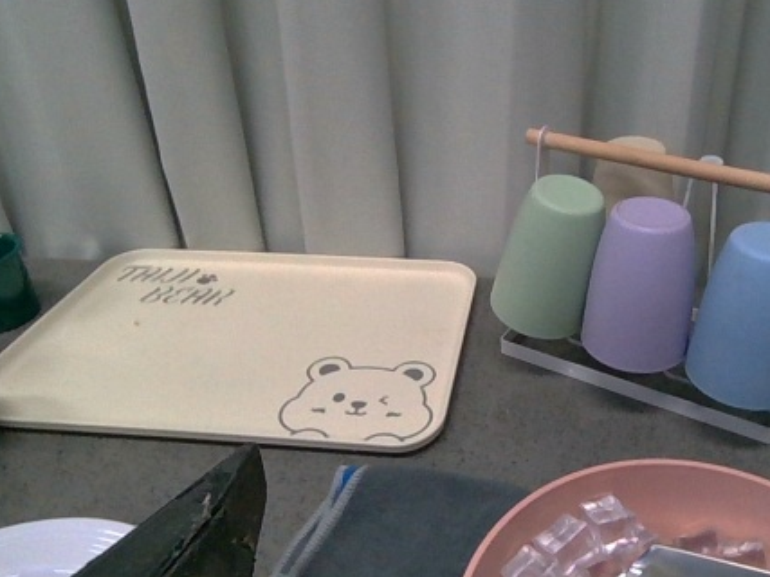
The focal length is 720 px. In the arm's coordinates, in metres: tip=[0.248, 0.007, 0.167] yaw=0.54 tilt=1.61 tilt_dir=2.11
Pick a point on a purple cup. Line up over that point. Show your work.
Purple cup: at (639, 302)
Going straight down, the gripper lands: below the image
Offset right in the image ≈ 0.090 m
Offset up in the image ≈ 0.345 m
Image right, in the arm's axes = (cos(yaw), sin(yaw)) = (cos(0.54), sin(0.54)) = (0.858, 0.514)
Image up, in the arm's axes = (-sin(yaw), cos(yaw)) = (-0.514, 0.858)
Move = offset right × image right + offset up × image up = 0.090 × (0.858, 0.514) + 0.345 × (-0.514, 0.858) = (-0.100, 0.342) m
New position = tip + move = (0.248, 0.007) + (-0.100, 0.342) = (0.148, 0.349) m
Distance to move = √((-0.100)² + 0.342²) = 0.356 m
Lined up before moving (within 0.02 m)? 0.356 ≥ 0.02, so no
